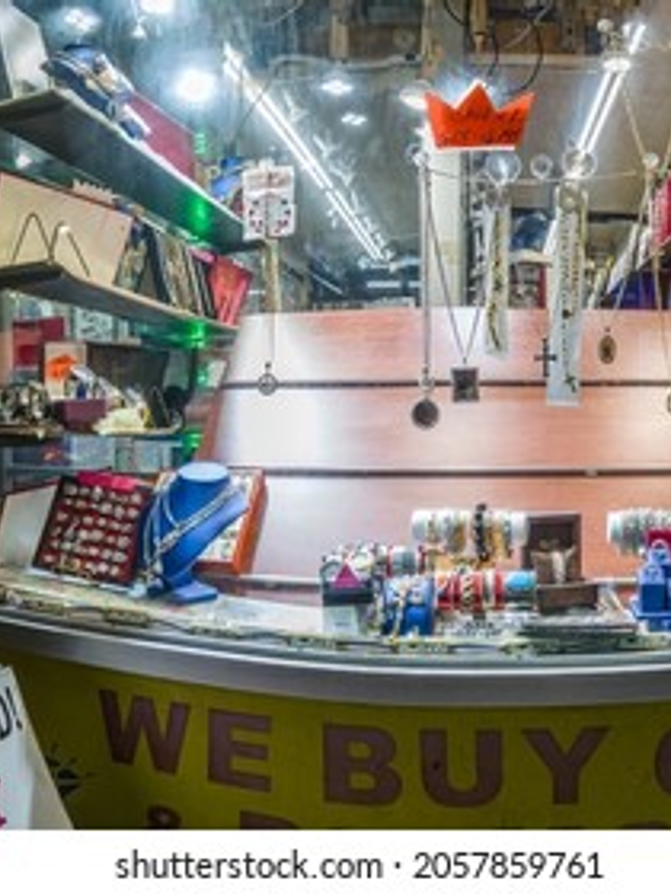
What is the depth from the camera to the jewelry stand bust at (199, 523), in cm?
200.8
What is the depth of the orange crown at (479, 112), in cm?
185.2
